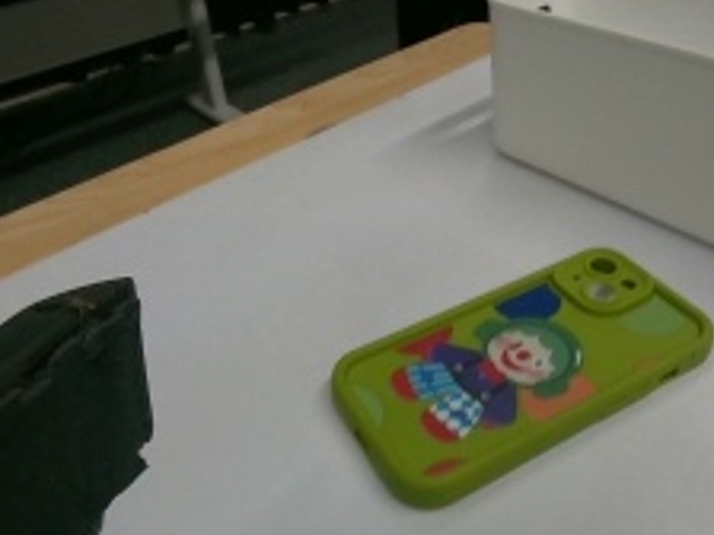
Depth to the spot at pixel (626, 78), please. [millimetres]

317 mm

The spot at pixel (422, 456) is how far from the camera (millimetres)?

237 mm

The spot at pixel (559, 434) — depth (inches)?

9.6 in

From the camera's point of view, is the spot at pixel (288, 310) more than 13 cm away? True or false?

True

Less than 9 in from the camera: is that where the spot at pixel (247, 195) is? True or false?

False

